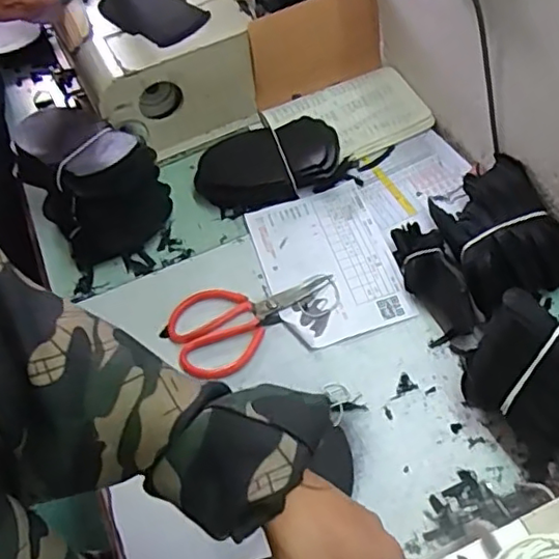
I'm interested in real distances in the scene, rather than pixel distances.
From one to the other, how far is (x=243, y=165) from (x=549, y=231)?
14.59 inches

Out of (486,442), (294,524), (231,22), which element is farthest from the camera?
(231,22)

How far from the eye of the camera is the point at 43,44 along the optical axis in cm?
101.8

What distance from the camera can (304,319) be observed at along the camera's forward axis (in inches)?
27.35

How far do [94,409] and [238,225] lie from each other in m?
0.473

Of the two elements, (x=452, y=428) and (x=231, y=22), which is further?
(x=231, y=22)

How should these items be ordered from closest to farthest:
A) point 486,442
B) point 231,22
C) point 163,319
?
point 486,442 < point 163,319 < point 231,22

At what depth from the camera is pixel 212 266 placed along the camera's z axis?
2.462 feet

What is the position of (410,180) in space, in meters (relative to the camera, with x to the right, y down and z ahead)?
(0.166, -0.124, 0.785)

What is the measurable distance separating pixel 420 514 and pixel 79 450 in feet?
1.127

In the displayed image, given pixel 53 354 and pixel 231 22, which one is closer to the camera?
pixel 53 354

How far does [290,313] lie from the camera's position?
2.284 ft

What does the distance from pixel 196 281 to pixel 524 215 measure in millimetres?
371

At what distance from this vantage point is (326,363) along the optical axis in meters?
0.666

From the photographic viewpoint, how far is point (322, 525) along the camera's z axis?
0.336 m

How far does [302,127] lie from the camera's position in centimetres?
82.0

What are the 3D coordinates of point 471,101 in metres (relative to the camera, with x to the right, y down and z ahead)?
(0.229, -0.213, 0.738)

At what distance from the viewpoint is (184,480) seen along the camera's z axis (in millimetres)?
343

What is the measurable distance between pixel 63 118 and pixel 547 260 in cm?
59.5

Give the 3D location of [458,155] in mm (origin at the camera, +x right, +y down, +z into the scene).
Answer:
(233, -161, 802)

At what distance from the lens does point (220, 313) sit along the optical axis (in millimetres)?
705

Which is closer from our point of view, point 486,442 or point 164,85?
point 486,442

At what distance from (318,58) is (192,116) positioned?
19.1cm
